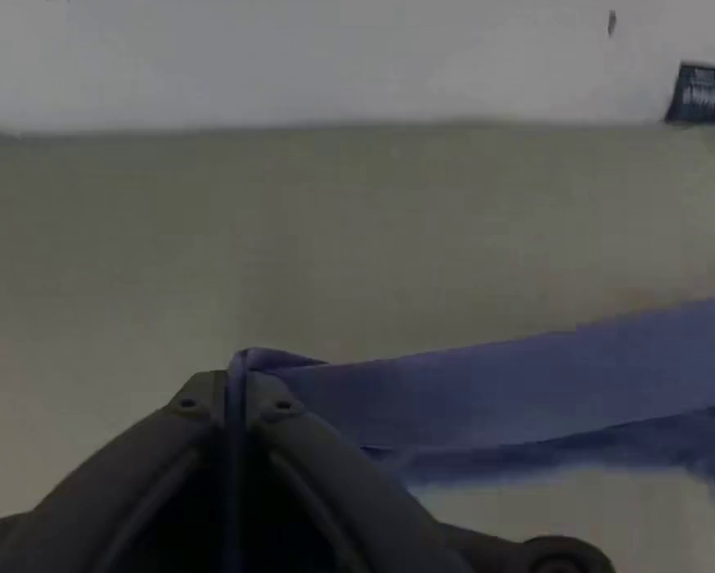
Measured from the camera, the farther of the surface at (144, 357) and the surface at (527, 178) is the surface at (527, 178).
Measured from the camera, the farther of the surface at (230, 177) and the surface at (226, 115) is the surface at (226, 115).
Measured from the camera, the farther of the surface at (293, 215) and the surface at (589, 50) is the surface at (589, 50).
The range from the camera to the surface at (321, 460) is 8.3 centimeters.
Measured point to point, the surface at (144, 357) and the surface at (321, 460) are 38.8 centimeters apart.
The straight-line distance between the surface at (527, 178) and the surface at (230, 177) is 43.5 centimeters.
